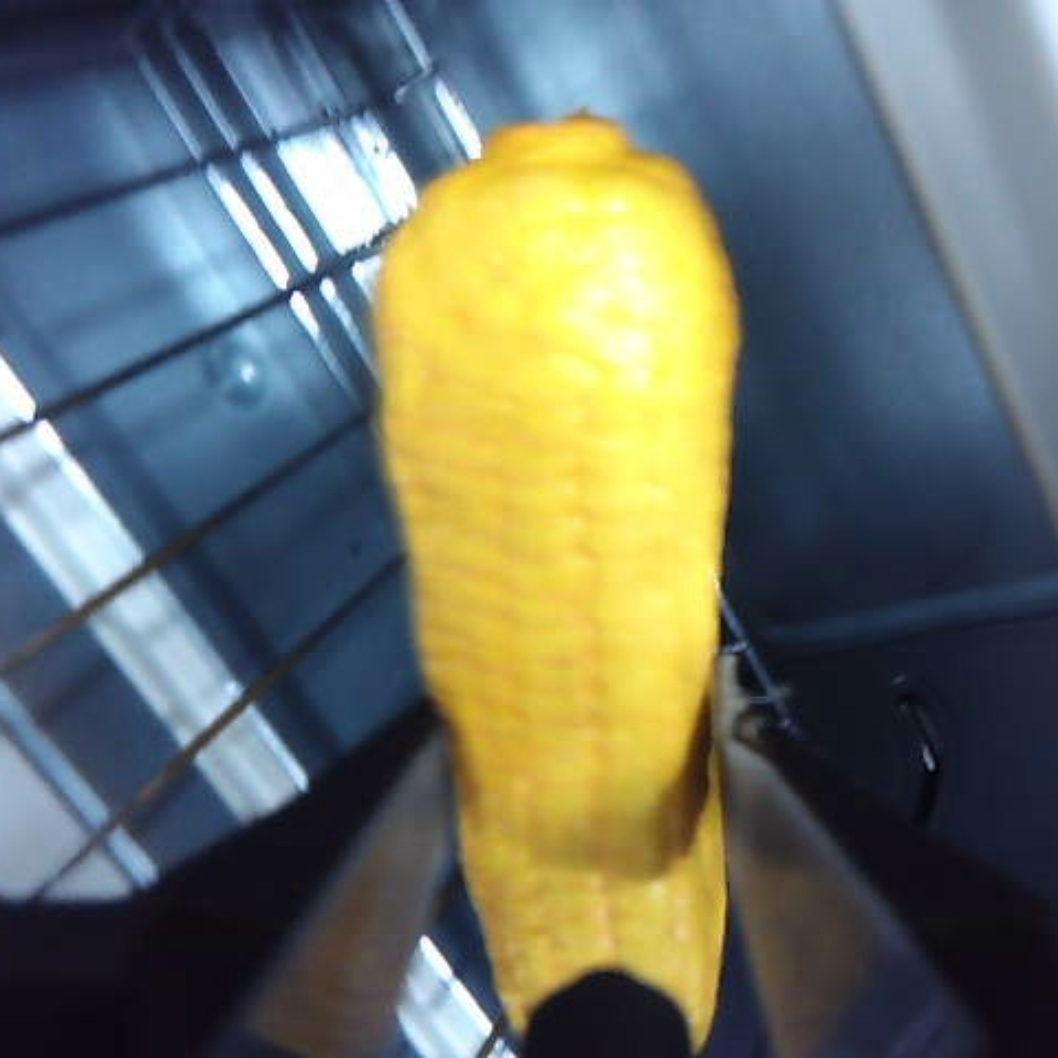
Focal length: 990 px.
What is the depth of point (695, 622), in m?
0.107
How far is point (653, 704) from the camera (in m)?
0.107
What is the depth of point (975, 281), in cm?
9.4
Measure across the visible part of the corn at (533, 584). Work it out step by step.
Real size ≈ 3.4 cm
Edge pixels: (411, 584), (719, 584)
Size in pixels = 719 − 411 = 308 px
